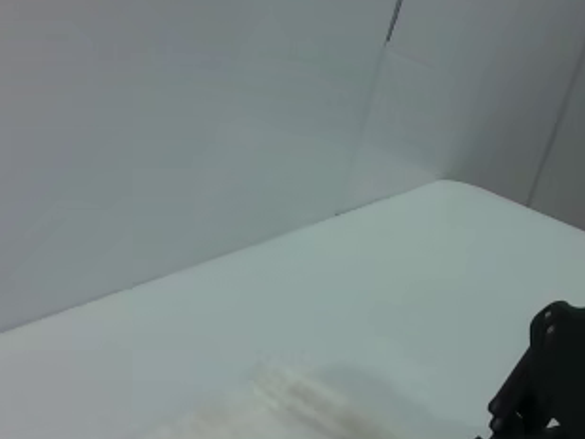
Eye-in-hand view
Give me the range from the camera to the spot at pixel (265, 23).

568 millimetres.

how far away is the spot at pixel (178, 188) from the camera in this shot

568 millimetres.

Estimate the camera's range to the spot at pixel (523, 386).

402 millimetres.

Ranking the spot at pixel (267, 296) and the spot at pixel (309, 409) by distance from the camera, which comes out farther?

The spot at pixel (267, 296).

